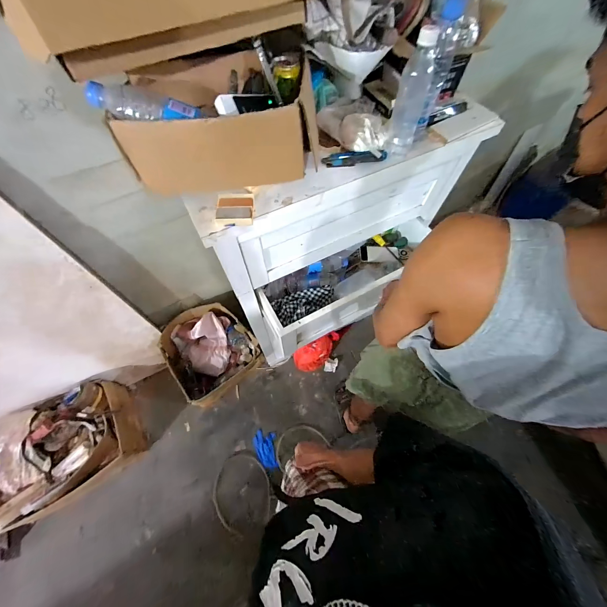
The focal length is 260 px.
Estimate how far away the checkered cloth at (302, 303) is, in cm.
85.2
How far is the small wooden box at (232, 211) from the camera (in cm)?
51.7
